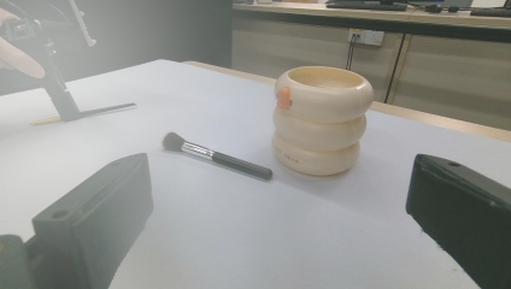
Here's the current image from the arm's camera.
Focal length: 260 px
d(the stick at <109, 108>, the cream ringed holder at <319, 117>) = 34.5 cm
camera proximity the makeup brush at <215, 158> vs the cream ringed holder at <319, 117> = The cream ringed holder
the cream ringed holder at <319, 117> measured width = 9.4 cm
